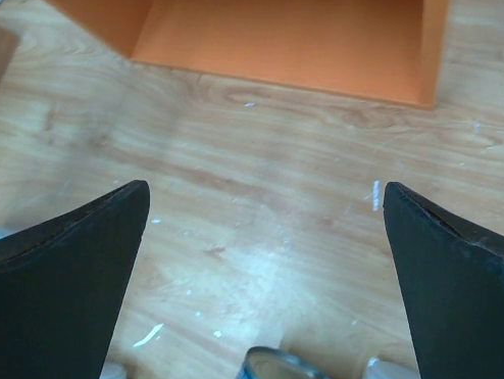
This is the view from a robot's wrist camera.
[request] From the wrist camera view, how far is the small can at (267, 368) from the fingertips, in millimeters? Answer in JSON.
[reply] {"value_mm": 195}
